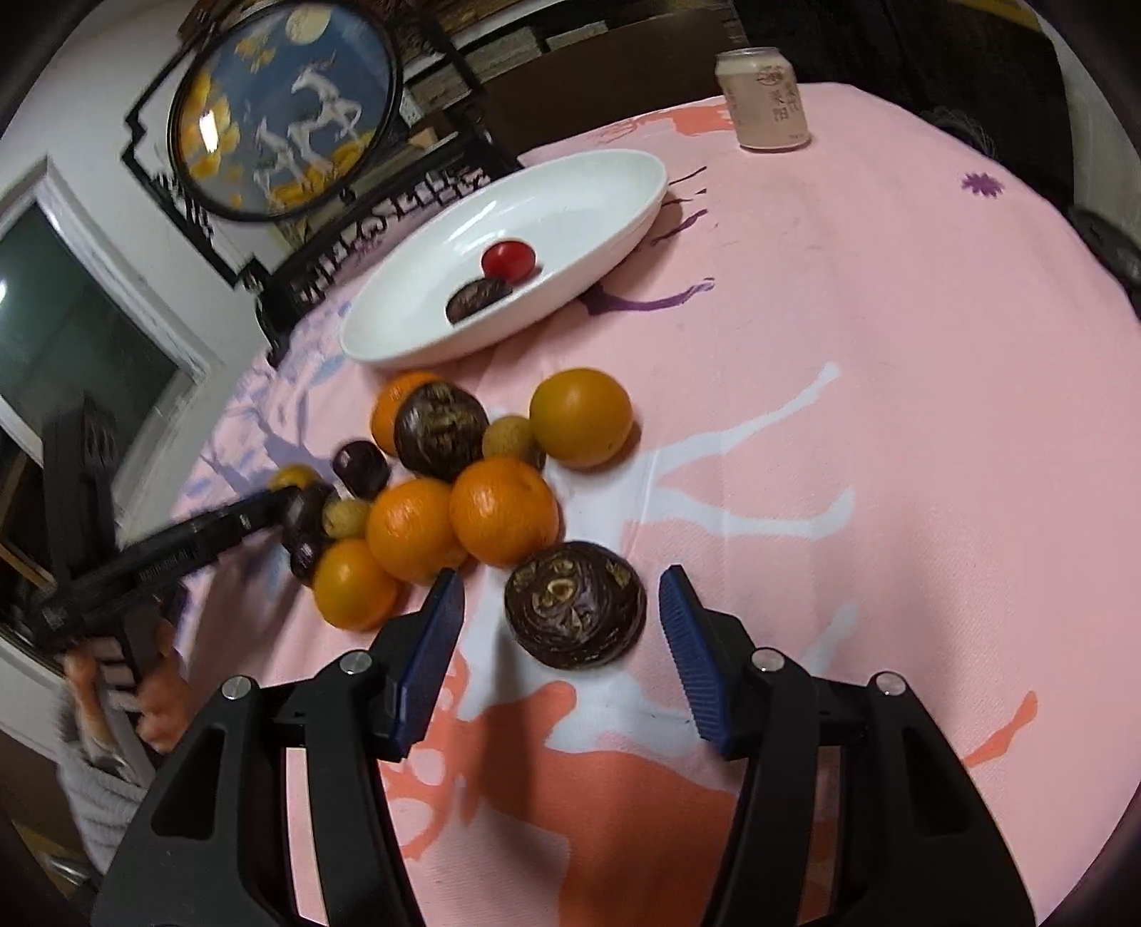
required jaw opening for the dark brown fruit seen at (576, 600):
3.9 centimeters
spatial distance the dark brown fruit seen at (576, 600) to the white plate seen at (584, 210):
29.1 centimeters
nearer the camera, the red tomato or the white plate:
the red tomato
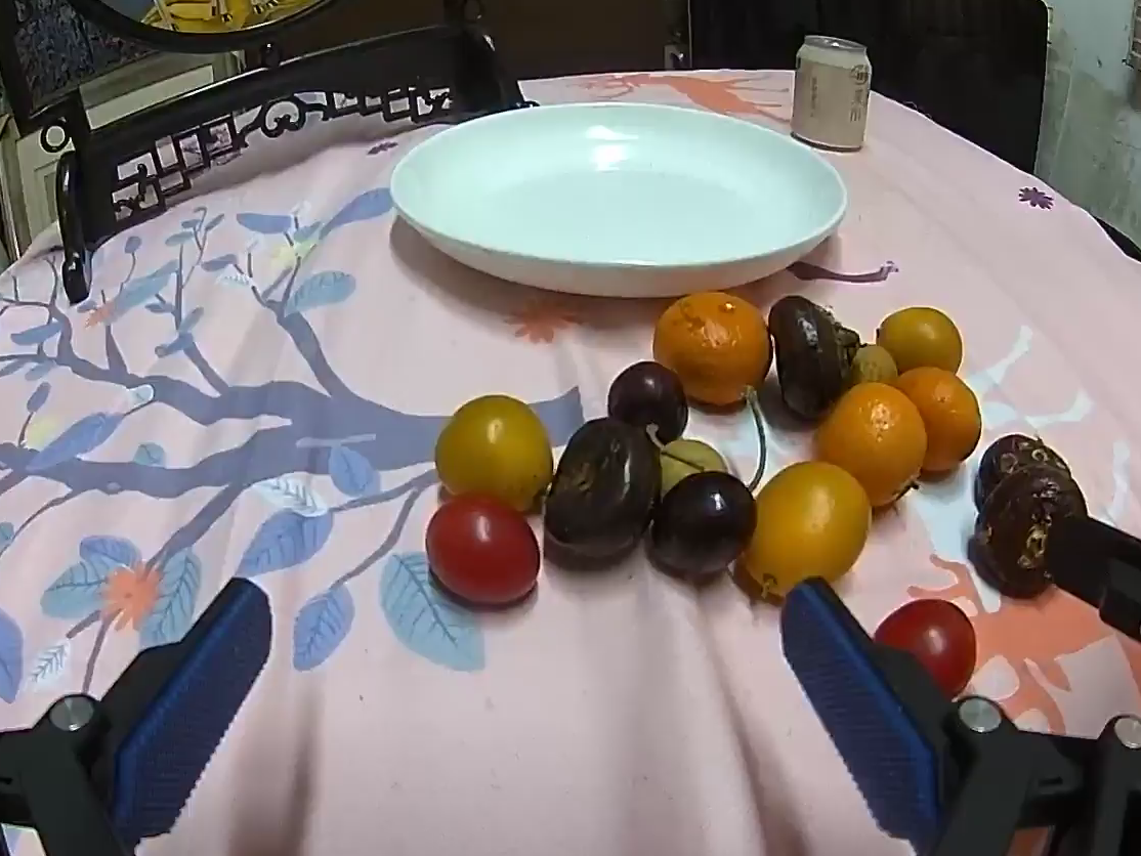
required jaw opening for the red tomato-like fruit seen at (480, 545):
3.1 centimeters
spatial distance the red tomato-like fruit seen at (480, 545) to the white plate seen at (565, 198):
25.8 centimeters
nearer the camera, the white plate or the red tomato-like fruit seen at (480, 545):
the red tomato-like fruit
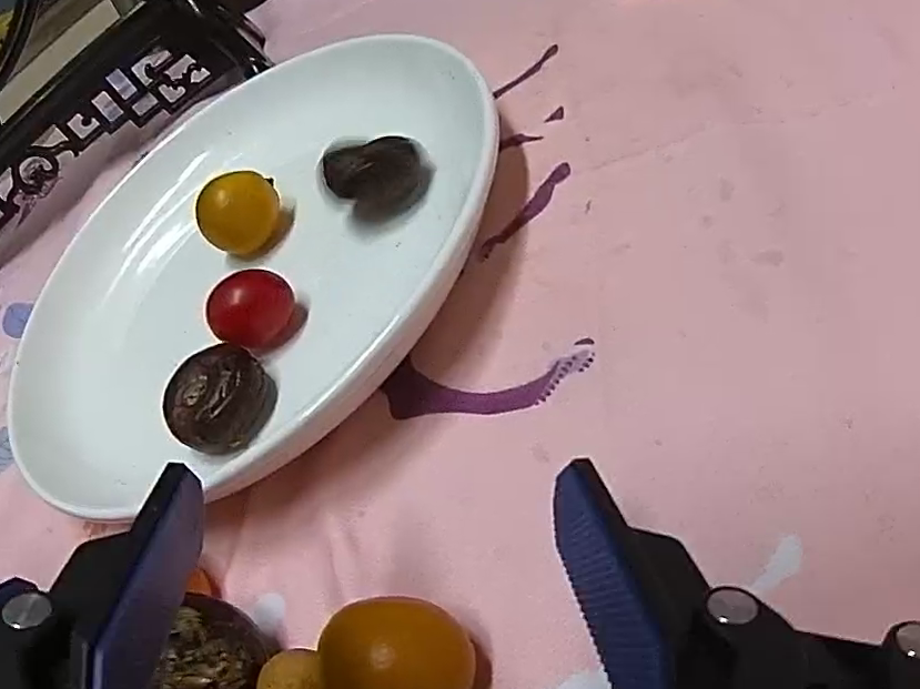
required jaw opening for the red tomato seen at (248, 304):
3.2 centimeters
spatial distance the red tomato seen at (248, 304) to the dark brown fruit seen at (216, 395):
3.7 centimeters
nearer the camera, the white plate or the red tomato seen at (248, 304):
the red tomato
